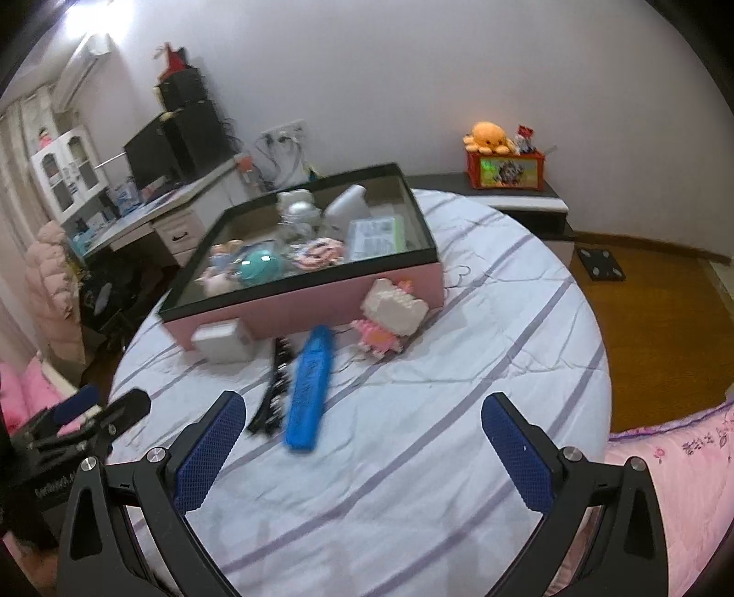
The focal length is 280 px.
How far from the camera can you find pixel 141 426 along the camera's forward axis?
0.206 metres

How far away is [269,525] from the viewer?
13.6 cm

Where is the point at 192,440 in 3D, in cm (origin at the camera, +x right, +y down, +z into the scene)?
(-5.3, 3.9, 7.0)

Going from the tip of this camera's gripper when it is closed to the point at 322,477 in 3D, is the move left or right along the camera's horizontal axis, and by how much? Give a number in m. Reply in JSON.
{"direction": "left", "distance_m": 0.026}

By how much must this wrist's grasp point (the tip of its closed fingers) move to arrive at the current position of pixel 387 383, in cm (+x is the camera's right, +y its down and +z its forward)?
(1.7, 1.1, 6.6)

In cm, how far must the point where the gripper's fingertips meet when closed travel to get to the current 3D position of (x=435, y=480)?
7.3

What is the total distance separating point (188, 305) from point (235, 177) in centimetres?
125.5

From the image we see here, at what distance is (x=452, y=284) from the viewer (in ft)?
0.806

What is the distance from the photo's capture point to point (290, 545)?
0.410ft

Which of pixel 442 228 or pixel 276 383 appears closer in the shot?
pixel 276 383

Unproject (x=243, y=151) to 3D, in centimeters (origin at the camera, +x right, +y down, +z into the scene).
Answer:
(-62.8, -87.1, 123.3)

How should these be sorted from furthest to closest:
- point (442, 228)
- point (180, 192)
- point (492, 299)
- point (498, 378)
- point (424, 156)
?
point (424, 156)
point (180, 192)
point (442, 228)
point (492, 299)
point (498, 378)

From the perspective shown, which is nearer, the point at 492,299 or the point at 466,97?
the point at 492,299

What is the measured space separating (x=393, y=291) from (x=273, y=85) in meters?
1.383

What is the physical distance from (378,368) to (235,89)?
5.042ft

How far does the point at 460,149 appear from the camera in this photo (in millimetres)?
1088

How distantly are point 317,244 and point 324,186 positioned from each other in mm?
136

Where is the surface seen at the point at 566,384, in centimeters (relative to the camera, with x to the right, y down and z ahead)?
(14.1, 4.8, 15.4)

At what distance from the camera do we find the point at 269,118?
1.098m

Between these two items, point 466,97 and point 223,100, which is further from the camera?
point 223,100

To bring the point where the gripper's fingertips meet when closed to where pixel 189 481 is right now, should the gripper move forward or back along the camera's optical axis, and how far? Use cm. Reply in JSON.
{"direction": "back", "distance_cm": 6.9}

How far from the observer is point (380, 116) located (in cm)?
104.5

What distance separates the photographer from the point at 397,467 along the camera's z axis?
0.151 meters

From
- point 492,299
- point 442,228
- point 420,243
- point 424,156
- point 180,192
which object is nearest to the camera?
point 492,299

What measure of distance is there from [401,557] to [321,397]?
12.1cm

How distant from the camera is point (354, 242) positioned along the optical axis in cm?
26.4

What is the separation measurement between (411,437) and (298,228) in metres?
0.269
